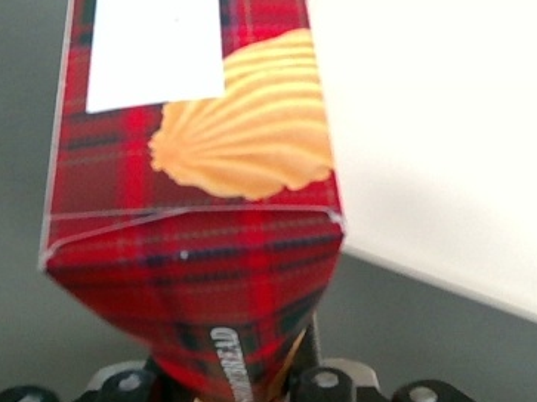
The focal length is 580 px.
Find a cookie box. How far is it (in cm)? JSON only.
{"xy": [194, 79], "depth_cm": 7.8}
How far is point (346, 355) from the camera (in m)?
0.472
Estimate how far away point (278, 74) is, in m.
0.077
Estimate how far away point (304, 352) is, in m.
0.128
